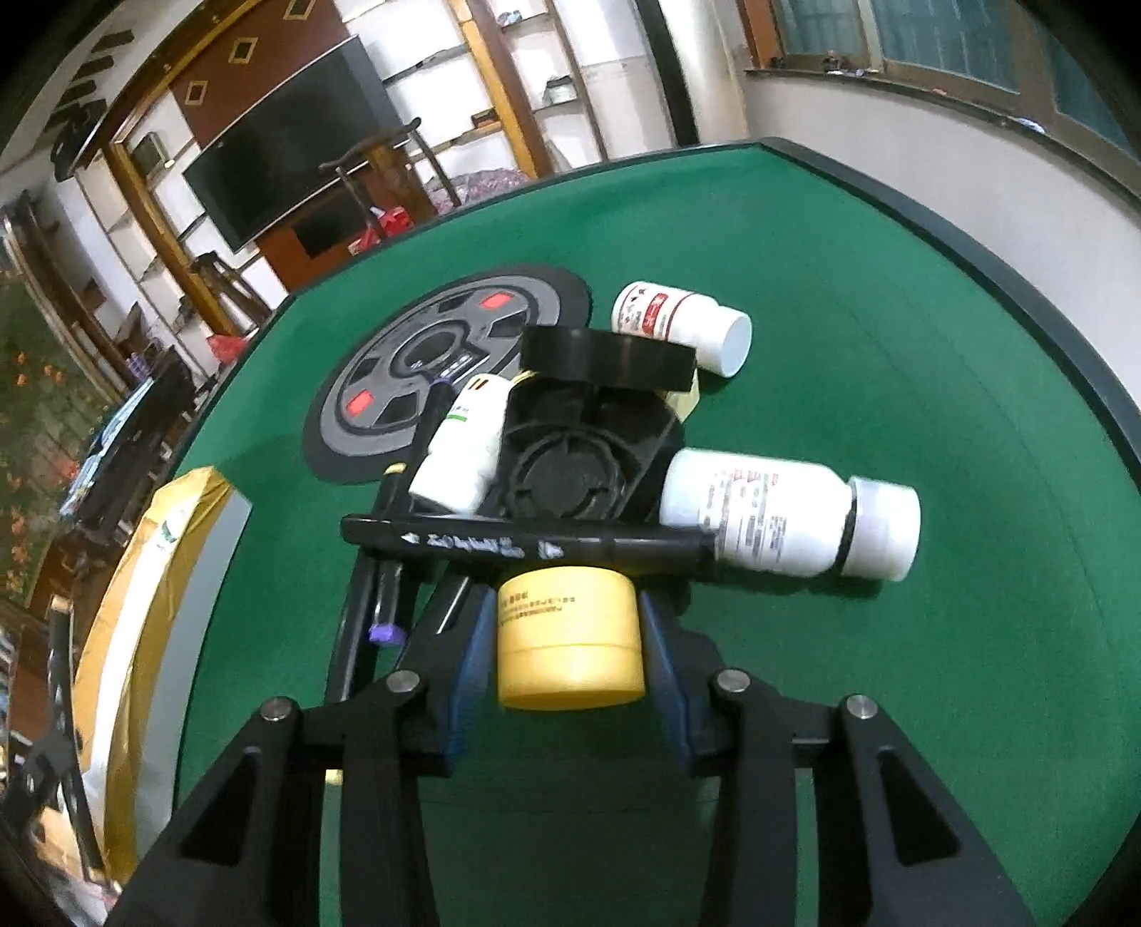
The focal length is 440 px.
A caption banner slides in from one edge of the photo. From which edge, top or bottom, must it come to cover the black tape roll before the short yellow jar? top
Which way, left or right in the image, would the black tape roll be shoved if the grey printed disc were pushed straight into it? right
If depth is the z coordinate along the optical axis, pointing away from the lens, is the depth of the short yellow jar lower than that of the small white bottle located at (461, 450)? yes
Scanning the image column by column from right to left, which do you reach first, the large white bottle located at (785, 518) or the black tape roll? the large white bottle
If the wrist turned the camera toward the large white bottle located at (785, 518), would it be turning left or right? right
